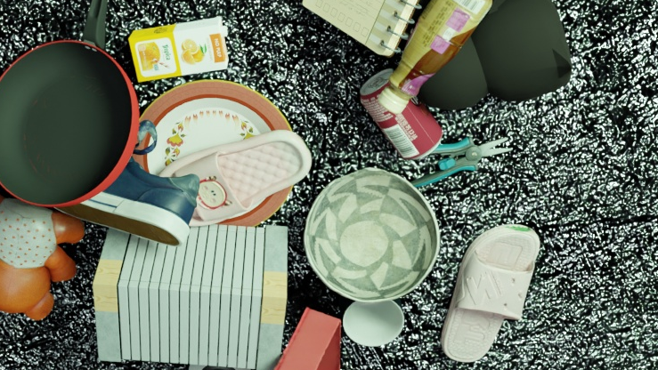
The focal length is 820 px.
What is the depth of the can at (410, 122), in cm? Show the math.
Opposite edges: (371, 76), (431, 152)
Physical size across the view ≈ 12.6 cm
Size in pixels = sqrt((431 - 371)^2 + (152 - 76)^2) = 97 px
Depth = focal length * physical size / size in pixels = 820 * 12.6 / 97 = 106.5 cm
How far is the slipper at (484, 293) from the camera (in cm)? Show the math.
Opposite edges: (509, 224), (471, 362)
Physical size across the view ≈ 20.5 cm
Size in pixels = sqrt((509 - 471)^2 + (362 - 224)^2) = 143 px
Depth = focal length * physical size / size in pixels = 820 * 20.5 / 143 = 117.6 cm
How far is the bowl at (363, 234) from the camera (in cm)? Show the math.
Opposite edges: (303, 234), (439, 234)
Physical size across the view ≈ 18.6 cm
Size in pixels = 439 - 303 = 136 px
Depth = focal length * physical size / size in pixels = 820 * 18.6 / 136 = 112.1 cm
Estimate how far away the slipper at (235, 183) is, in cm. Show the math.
Opposite edges: (159, 175), (311, 155)
Physical size across the view ≈ 20.3 cm
Size in pixels = sqrt((311 - 159)^2 + (175 - 155)^2) = 153 px
Depth = focal length * physical size / size in pixels = 820 * 20.3 / 153 = 108.8 cm
